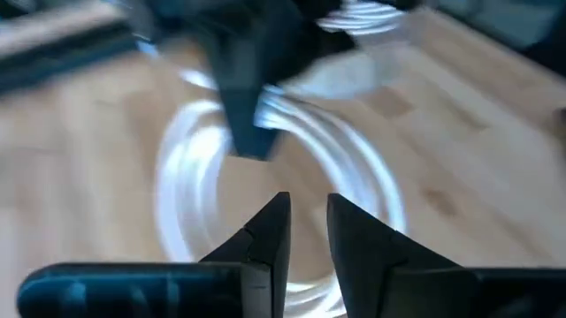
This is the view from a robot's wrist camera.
- Determine if the end effector, advanced 0.1 m along its pointing direction, would still be short of the coil @ (292, 151). True or false?
- True
